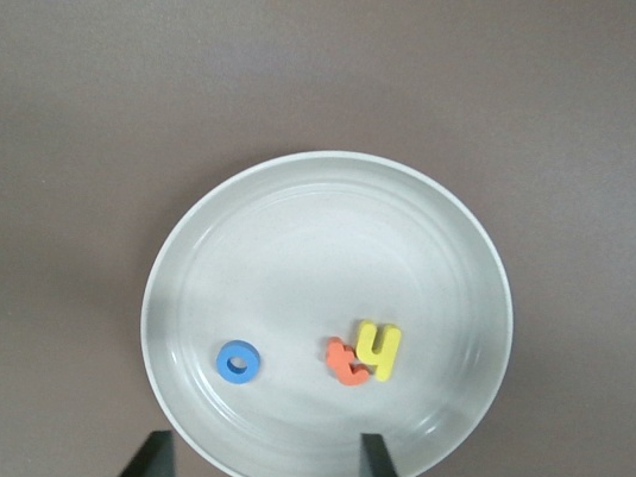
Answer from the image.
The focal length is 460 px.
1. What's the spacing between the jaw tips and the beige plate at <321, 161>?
13.6cm.
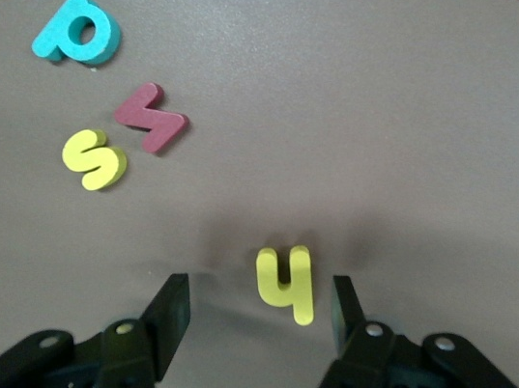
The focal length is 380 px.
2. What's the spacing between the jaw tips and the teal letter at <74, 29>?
13.8cm.
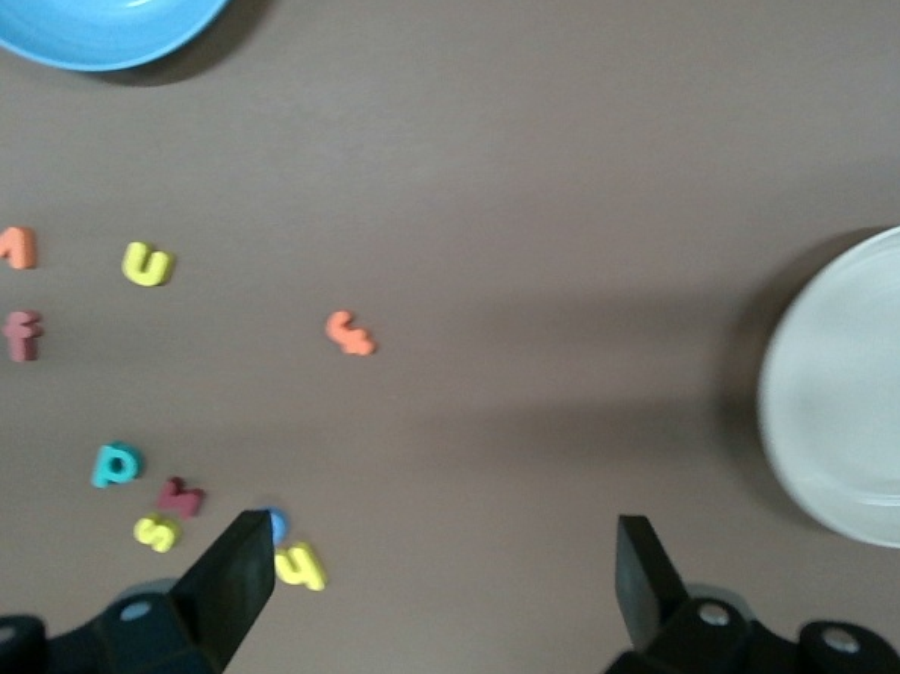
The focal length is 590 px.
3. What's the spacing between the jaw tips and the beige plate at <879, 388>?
31.2cm.
